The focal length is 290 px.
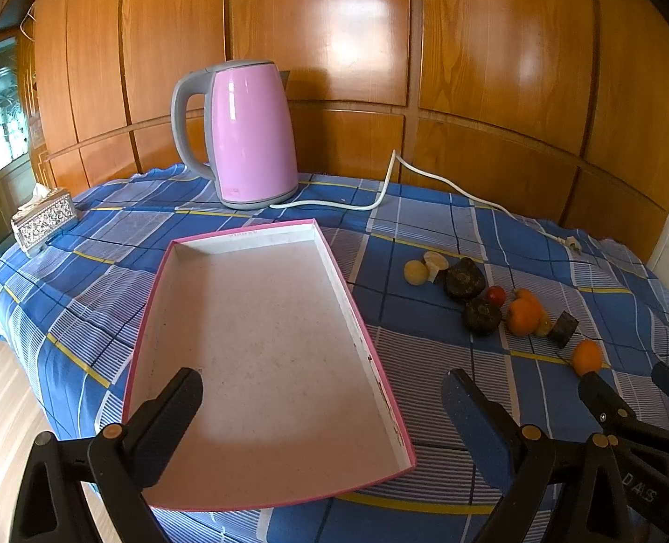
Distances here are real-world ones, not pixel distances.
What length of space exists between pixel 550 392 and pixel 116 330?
44.2 centimetres

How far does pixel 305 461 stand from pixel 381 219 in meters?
0.345

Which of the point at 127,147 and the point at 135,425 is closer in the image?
the point at 135,425

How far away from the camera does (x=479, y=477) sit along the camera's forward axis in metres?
0.143

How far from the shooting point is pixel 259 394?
0.646 ft

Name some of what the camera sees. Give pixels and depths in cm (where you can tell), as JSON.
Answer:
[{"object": "pink kettle", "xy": [254, 133], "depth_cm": 37.8}, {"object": "tissue box", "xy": [44, 226]}, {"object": "tray", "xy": [272, 361], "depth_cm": 22.2}]

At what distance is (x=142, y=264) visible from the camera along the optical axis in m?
0.335

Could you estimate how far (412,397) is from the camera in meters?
0.201

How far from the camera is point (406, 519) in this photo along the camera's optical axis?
126mm

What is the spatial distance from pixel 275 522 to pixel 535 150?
0.668 m

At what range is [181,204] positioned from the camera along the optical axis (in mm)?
478

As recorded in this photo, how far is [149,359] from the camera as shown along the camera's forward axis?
0.663ft

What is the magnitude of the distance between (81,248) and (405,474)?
59.2 centimetres

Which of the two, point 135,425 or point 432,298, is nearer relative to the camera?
point 135,425

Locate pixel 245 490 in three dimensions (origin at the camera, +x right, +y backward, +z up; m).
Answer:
(-0.056, -0.137, -0.139)

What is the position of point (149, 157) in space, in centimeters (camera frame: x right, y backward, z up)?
(-53.5, -66.7, 34.5)

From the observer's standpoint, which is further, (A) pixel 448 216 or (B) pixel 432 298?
(A) pixel 448 216

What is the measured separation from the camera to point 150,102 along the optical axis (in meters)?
0.554
